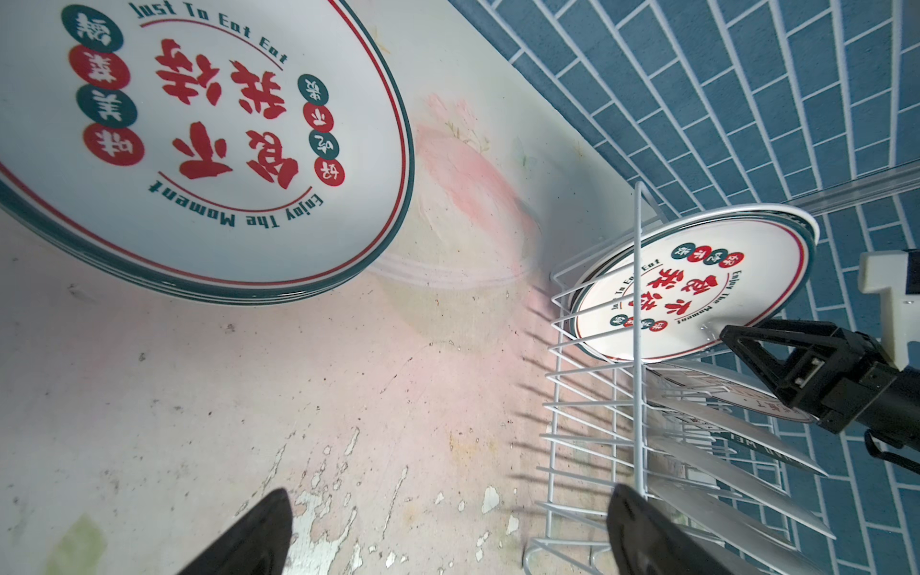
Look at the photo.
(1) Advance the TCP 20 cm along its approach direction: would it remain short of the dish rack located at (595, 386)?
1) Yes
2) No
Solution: 1) Yes
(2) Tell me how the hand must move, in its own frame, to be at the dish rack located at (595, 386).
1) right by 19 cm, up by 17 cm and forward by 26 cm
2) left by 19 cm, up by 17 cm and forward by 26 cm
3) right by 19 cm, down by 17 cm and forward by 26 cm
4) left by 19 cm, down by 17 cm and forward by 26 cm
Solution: 3) right by 19 cm, down by 17 cm and forward by 26 cm
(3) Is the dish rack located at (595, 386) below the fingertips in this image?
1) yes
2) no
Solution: 2) no
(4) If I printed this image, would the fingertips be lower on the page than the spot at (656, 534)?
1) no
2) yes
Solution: 1) no
